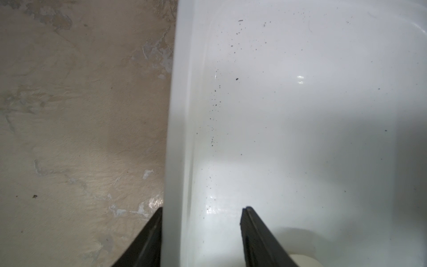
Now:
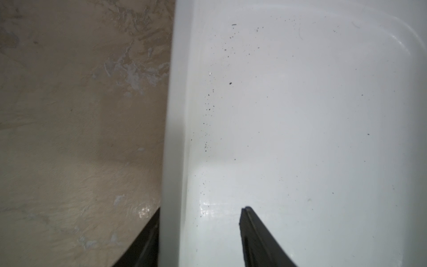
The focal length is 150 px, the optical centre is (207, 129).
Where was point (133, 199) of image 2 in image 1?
[160, 175]
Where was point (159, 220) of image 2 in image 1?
on the gripper
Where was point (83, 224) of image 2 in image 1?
[115, 193]
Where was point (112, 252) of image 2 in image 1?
[138, 222]
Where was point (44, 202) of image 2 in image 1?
[83, 169]
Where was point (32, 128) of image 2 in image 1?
[77, 102]
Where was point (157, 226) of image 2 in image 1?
on the gripper
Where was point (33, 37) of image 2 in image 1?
[83, 20]
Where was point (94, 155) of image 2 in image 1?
[128, 131]
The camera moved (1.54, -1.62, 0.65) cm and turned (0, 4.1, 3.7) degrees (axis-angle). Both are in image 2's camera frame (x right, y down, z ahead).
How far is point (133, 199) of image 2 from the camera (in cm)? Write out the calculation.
In image 1: (160, 175)
Lens distortion: small, but non-square pixels can throw off triangulation
Depth ≈ 14.8 cm
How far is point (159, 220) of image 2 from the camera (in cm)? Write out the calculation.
In image 1: it moves with the camera, so can't triangulate
Depth ≈ 6.9 cm
